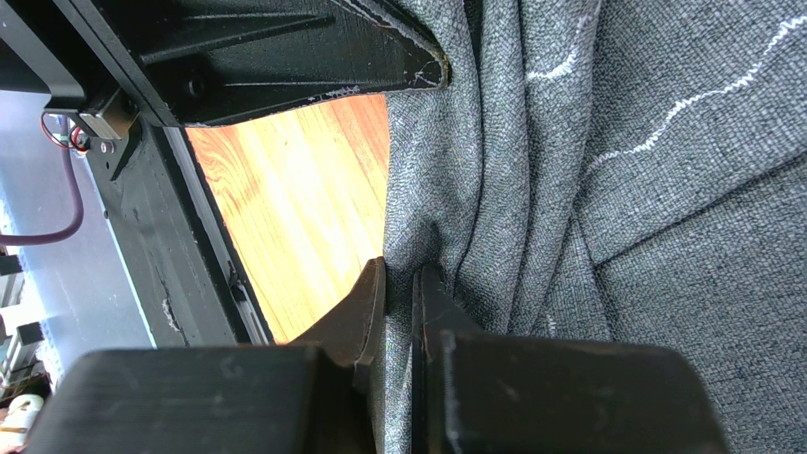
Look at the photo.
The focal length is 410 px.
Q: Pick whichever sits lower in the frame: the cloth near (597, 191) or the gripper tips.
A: the gripper tips
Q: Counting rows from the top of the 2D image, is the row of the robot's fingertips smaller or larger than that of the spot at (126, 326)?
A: smaller
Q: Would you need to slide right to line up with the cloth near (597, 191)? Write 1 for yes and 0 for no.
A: 1
